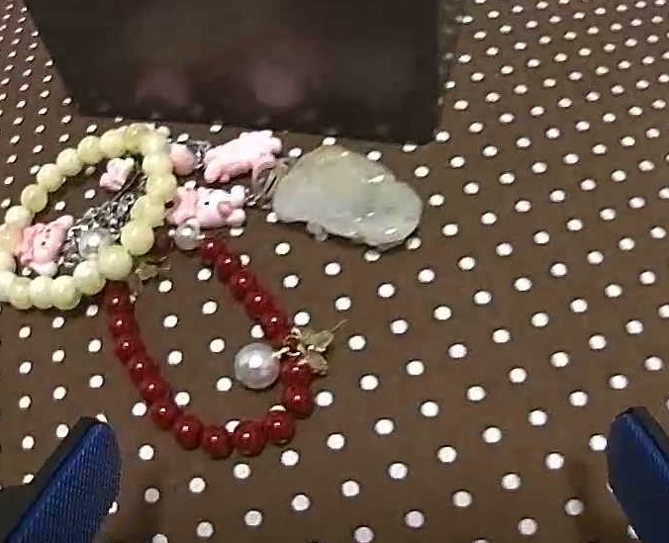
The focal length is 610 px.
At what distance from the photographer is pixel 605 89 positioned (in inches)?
7.94

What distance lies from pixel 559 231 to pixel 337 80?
8.1cm

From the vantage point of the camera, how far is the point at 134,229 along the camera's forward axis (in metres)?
0.167

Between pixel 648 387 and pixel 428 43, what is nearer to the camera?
pixel 648 387

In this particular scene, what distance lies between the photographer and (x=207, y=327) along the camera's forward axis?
0.542 ft

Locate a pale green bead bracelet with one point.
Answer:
(42,293)

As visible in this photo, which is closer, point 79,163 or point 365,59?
point 365,59

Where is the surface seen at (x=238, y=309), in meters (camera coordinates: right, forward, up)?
(-0.026, 0.167, -0.010)

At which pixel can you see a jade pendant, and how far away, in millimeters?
(348, 199), 174 millimeters

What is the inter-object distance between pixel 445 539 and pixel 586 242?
0.303ft

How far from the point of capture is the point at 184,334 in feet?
0.540

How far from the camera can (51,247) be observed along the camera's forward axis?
18.0 centimetres

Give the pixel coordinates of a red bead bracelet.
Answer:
(131, 352)

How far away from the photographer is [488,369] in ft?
0.489

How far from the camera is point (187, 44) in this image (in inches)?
7.21

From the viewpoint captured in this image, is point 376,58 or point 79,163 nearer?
point 376,58

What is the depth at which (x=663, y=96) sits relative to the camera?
19.7cm

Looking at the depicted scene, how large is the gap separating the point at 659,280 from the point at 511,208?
4.9 centimetres

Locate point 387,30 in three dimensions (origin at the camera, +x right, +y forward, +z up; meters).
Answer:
(0.015, 0.162, 0.068)

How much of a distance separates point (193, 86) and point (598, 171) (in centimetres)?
13.7
